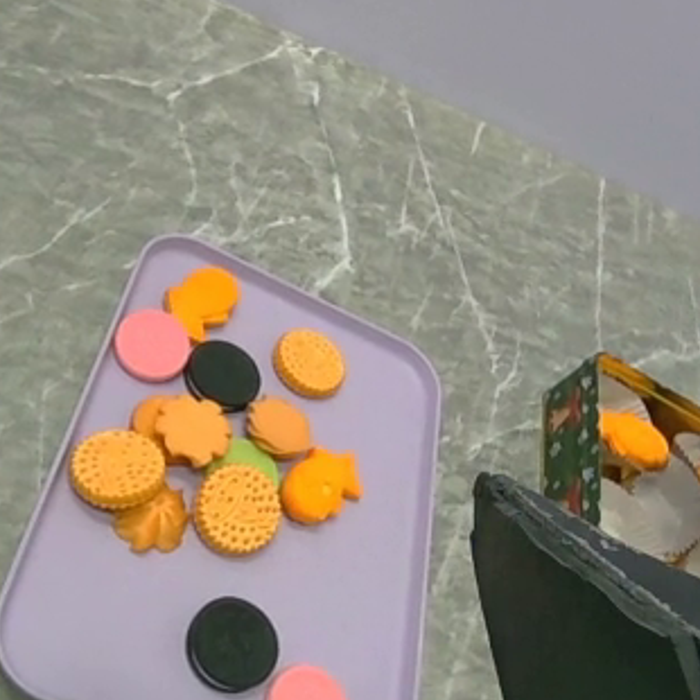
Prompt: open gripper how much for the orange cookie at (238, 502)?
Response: 4.6 cm.

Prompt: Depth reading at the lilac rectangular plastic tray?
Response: 42.3 cm.

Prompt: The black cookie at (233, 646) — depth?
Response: 43.3 cm.

